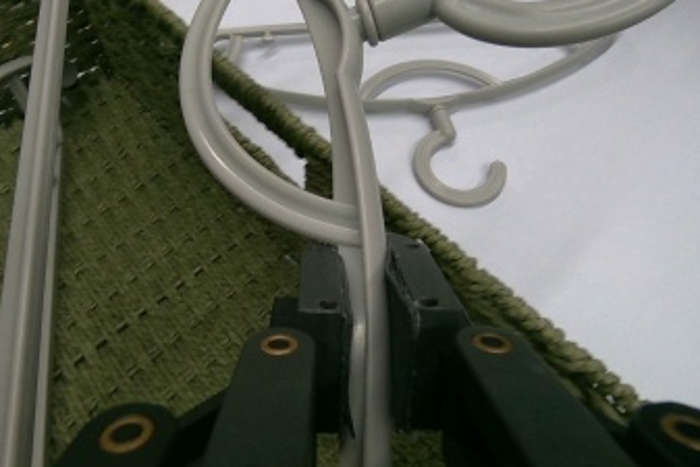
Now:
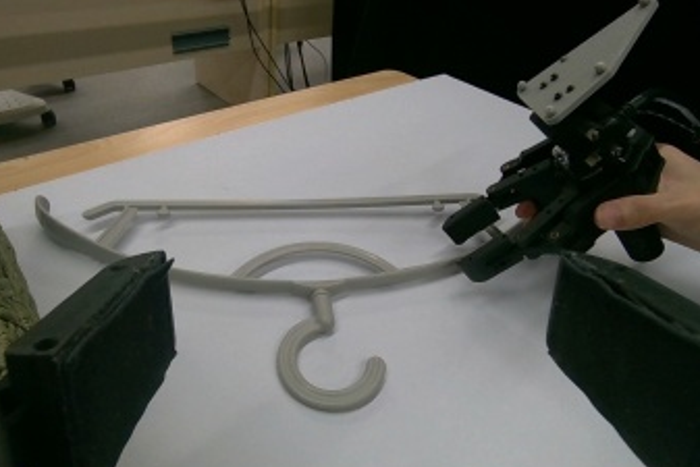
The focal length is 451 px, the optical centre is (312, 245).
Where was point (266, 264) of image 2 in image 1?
[381, 84]
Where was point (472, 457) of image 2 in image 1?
[582, 233]
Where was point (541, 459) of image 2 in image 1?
[635, 231]
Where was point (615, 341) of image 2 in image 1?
on the gripper
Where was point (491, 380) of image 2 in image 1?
[592, 175]
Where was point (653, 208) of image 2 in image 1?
out of view
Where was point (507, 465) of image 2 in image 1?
[609, 237]
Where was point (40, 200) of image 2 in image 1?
hidden
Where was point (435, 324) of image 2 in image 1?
[539, 131]
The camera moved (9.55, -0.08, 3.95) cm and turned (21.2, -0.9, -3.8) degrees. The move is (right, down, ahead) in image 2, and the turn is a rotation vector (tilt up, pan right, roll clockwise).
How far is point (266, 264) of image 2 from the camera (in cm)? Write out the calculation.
Same point in image 1: (381, 84)
Lens distortion: small
With the camera's turn undone = (381, 84) rotated by (-21.2, 0.9, 3.8) degrees = (389, 262)
Parallax in x = 389 - 266 = 123 px
Pixels from centre = 389 - 312 = 77 px
Depth = (focal length * move right - pixels from centre * move ahead) / parallax = (451 * 9.55 - 77 * 3.95) / 123 = (4307.05 - 304.15) / 123 = 4002.9 / 123 = 32.5 cm
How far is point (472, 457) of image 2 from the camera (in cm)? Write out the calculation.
Same point in image 1: (582, 233)
Lens distortion: small
With the camera's turn undone = (582, 233) rotated by (-21.2, 0.9, 3.8) degrees = (606, 427)
Parallax in x = 606 - 472 = 134 px
Pixels from centre = 606 - 312 = 294 px
Depth = (focal length * move right - pixels from centre * move ahead) / parallax = (451 * 9.55 - 294 * 3.95) / 134 = (4307.05 - 1161.3) / 134 = 3145.75 / 134 = 23.5 cm
